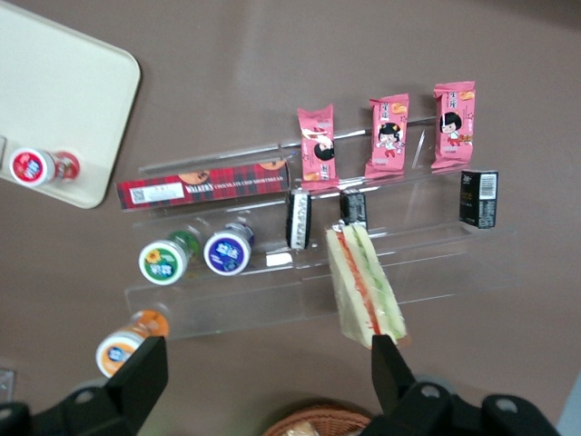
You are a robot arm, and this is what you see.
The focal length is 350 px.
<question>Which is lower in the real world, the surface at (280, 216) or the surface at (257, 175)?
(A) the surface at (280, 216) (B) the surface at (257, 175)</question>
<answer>A</answer>
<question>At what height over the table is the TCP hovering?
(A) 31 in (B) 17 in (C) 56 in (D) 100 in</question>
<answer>B</answer>
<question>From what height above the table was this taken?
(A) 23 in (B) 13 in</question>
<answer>A</answer>
